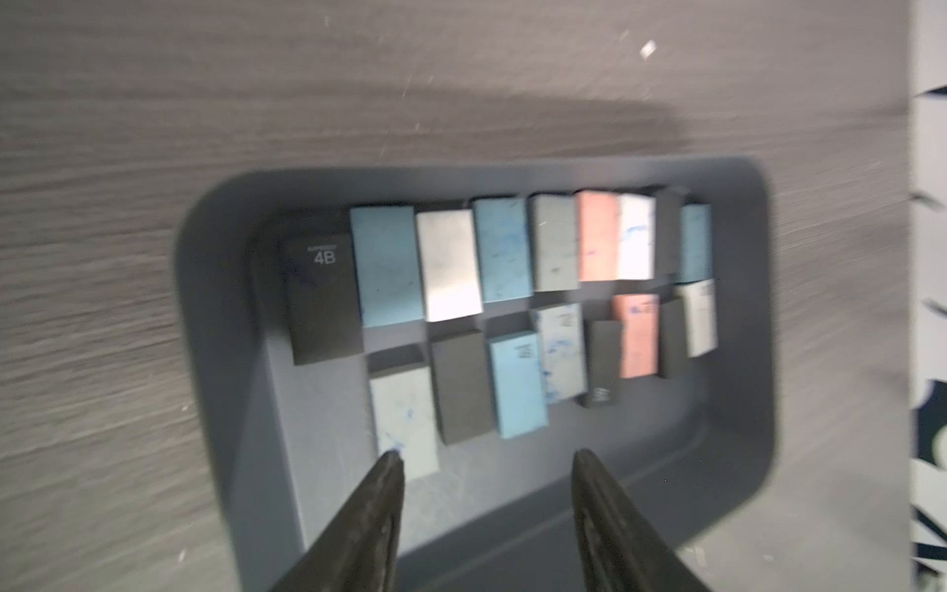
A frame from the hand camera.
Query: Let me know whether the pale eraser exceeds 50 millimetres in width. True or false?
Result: false
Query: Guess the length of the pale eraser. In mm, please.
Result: 45 millimetres
